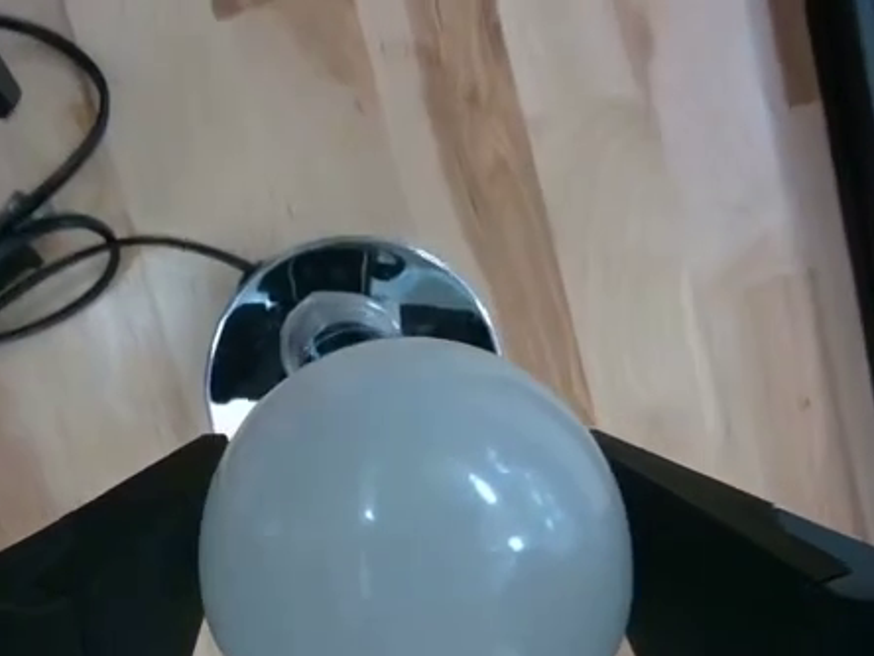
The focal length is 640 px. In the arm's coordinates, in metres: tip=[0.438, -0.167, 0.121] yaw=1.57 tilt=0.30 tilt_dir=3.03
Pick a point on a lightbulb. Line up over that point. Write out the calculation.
Lightbulb: pixel (416, 517)
Where the gripper would land: (417, 460)
Offset right in the image ≈ -0.005 m
Offset up in the image ≈ 0.002 m
Image right, in the arm's axes = (cos(yaw), sin(yaw)) = (cos(1.57), sin(1.57)) = (0.001, 1.000)
Image up, in the arm's axes = (-sin(yaw), cos(yaw)) = (-1.000, 0.001)
Move = offset right × image right + offset up × image up = -0.005 × (0.001, 1.000) + 0.002 × (-1.000, 0.001) = (-0.002, -0.005) m
Goal = tip + move = (0.438, -0.167) + (-0.002, -0.005) = (0.436, -0.172) m
Distance to move = √((-0.002)² + (-0.005)²) = 0.005 m
Lined up before moving (within 0.02 m)? 0.005 < 0.02, so yes
